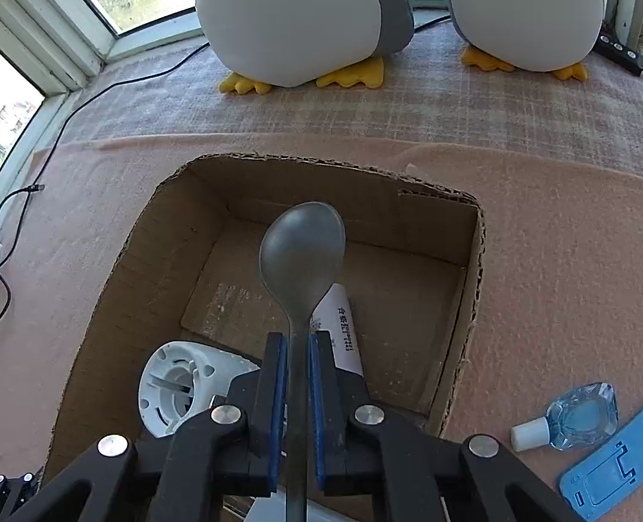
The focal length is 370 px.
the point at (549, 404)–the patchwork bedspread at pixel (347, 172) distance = Patchwork bedspread not visible.
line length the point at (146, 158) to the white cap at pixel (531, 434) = 35.6 cm.
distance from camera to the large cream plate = Not in view.
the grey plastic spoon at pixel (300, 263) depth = 12.8 cm.
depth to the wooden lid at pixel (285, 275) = Not found.
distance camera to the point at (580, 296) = 16.0 cm.
